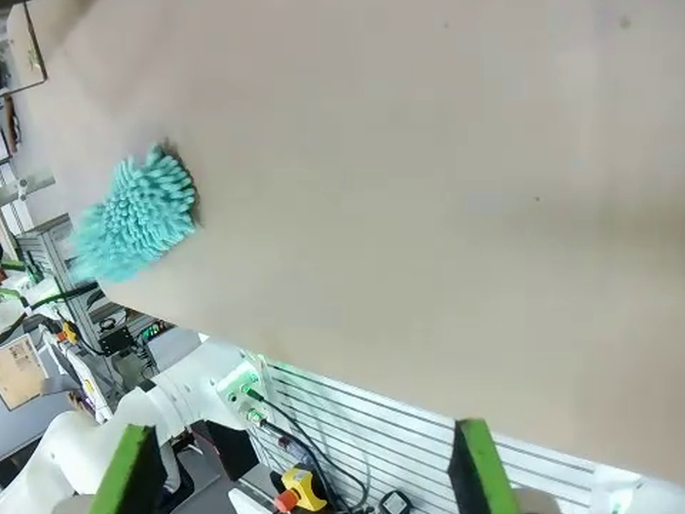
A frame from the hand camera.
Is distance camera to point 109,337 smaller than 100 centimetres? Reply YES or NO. NO
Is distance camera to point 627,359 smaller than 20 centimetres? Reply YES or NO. NO
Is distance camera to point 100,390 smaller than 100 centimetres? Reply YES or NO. NO
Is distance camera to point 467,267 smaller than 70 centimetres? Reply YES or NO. YES
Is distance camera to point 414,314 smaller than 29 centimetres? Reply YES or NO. NO
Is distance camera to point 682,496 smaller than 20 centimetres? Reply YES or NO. NO
